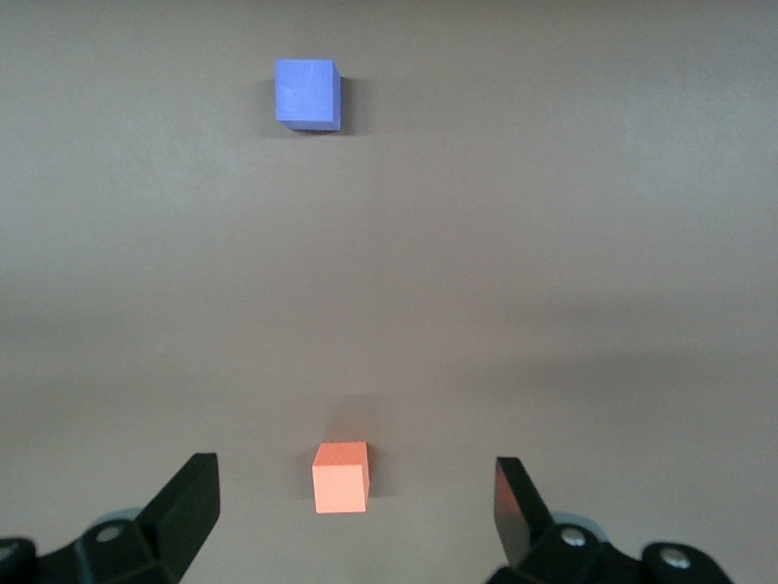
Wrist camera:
Determine the axial distance between the fingertips and the blue block. Measure in inches. A rough figure will do. Reply in plain English.
=> Along where the gripper points, the separation between its tips and the blue block is 13 inches.
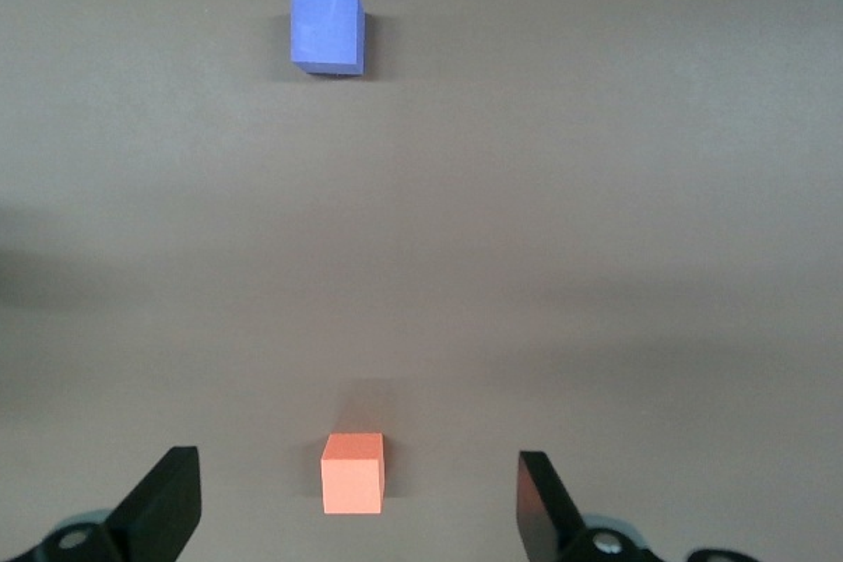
Determine the axial distance between the fingertips and the blue block. Measure in inches. A rough figure will do. Reply in plain English.
=> Along where the gripper points, the separation between its tips and the blue block is 13 inches.
